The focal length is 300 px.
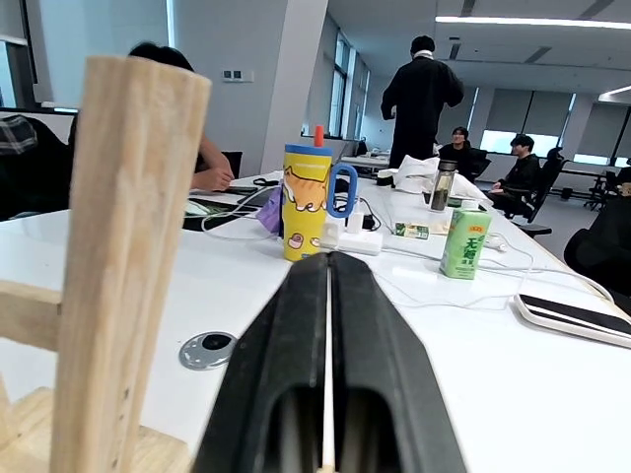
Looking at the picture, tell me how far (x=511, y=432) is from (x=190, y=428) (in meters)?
0.26

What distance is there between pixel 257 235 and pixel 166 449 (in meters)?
0.52

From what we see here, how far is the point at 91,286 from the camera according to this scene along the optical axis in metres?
0.10

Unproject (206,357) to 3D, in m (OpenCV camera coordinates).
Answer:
(-0.111, 0.104, 0.296)

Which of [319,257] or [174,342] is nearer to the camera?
[319,257]

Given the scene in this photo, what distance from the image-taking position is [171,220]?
0.12m

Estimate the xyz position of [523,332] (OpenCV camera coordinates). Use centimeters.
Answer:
(27.0, 10.6, 39.7)

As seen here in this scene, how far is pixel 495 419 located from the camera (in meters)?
0.26

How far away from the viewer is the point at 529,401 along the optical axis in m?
0.28

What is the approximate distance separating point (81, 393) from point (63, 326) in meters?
0.03

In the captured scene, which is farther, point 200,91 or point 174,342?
point 174,342

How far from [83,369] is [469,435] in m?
0.27

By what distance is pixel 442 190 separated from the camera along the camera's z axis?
41.47 inches

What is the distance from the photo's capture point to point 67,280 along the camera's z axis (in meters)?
0.10

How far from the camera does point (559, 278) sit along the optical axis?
0.59 meters

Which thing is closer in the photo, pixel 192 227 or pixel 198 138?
pixel 198 138

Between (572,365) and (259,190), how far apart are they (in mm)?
1035

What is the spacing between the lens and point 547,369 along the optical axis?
1.084 ft

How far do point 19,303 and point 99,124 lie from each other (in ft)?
0.34

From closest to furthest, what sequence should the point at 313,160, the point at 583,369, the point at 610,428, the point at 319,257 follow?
the point at 319,257 → the point at 610,428 → the point at 583,369 → the point at 313,160

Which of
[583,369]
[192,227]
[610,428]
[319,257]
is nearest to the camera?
[319,257]

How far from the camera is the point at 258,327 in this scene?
2.63 inches

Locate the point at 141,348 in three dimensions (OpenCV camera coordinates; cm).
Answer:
(-7.7, 4.2, 13.1)
